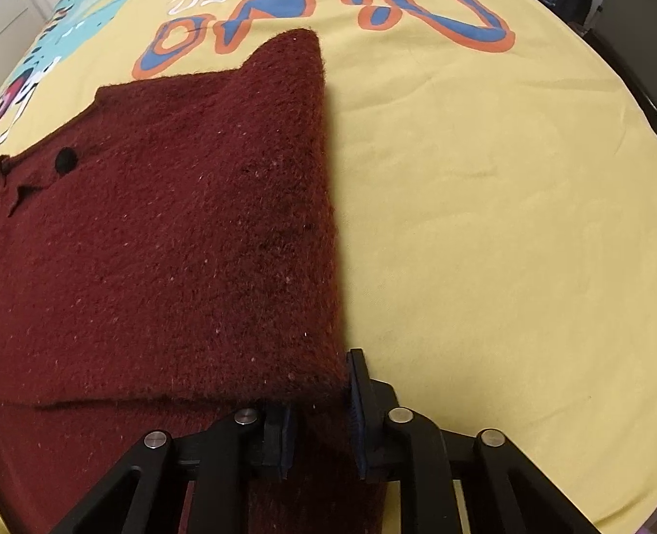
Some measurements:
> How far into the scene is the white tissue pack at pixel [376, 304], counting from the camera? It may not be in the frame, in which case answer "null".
null
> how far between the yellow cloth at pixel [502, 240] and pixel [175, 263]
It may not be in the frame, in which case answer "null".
approx. 14.7 centimetres
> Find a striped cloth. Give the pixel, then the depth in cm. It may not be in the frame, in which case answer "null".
null
